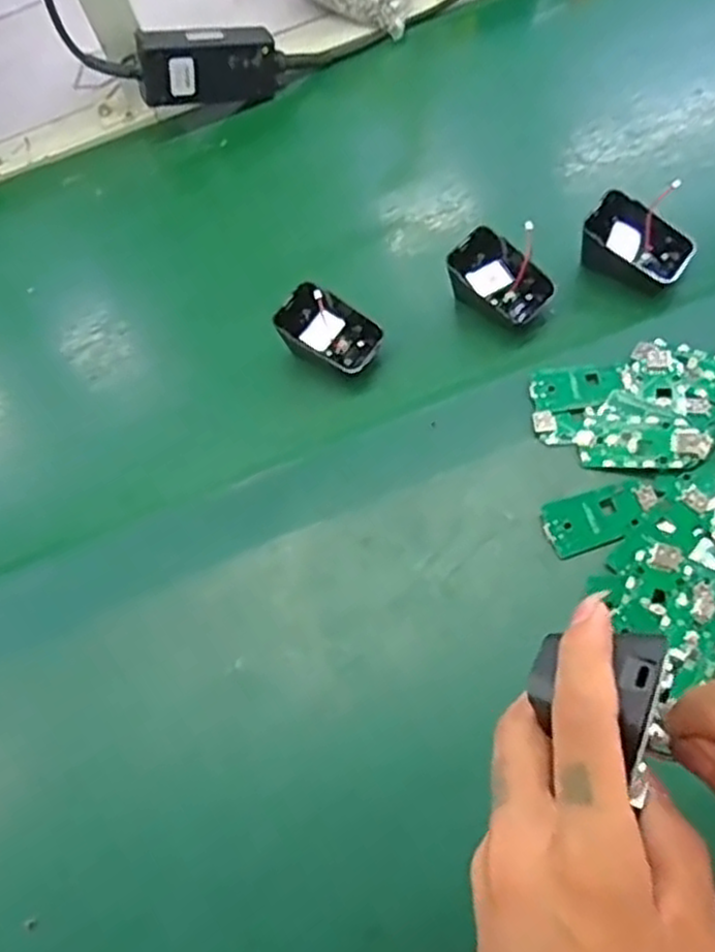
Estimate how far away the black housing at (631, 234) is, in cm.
50.1
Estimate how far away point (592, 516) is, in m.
0.426
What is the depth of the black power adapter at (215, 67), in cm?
64.3
